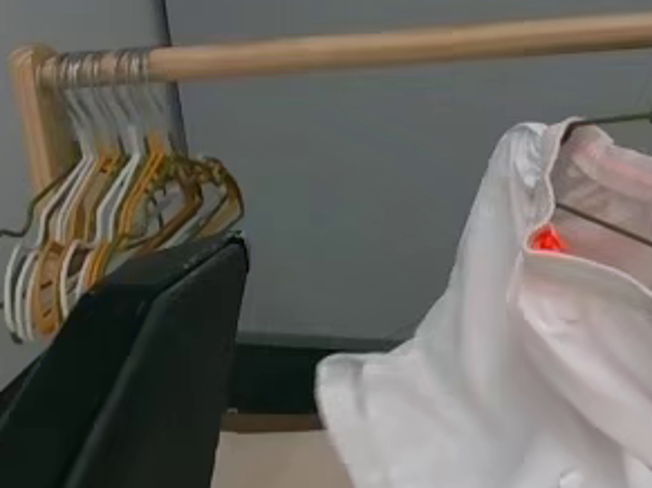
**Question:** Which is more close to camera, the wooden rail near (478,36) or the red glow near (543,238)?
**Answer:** red glow

